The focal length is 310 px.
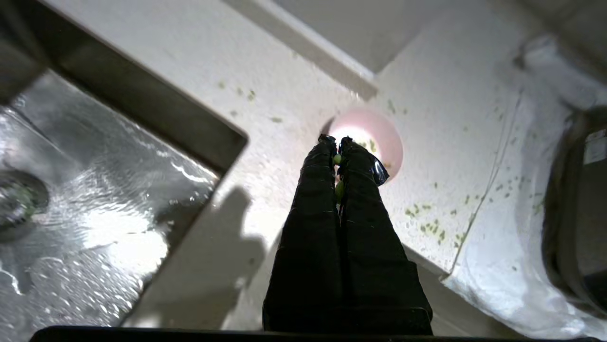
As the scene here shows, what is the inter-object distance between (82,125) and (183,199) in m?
0.23

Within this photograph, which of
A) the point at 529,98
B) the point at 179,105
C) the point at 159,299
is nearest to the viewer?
the point at 159,299

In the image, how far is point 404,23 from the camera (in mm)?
382

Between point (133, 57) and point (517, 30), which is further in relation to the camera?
point (517, 30)

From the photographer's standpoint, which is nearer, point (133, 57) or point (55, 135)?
point (133, 57)

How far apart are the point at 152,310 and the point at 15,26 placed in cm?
46.9

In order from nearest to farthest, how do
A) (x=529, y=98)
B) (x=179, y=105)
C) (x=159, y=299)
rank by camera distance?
1. (x=159, y=299)
2. (x=179, y=105)
3. (x=529, y=98)

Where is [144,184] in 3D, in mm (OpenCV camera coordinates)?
(-303, 14, 583)

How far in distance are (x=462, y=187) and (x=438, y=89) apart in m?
0.19

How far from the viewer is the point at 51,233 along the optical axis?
52.1cm

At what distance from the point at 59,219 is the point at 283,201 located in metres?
0.41

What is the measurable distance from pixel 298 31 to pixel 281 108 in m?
0.12

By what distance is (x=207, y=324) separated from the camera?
361 mm

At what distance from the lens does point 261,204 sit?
41.7cm

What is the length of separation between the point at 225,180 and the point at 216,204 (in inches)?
1.35

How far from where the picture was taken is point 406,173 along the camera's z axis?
19.90 inches

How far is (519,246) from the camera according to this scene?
0.54 m

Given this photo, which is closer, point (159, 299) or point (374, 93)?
point (159, 299)

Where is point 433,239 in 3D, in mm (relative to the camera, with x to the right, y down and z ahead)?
(206, 100, 491)

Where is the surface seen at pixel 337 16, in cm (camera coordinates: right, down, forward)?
(4.5, -21.7, 41.7)

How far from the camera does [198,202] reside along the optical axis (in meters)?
0.61

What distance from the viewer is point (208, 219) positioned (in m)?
0.39

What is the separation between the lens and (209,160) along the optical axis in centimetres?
59.7
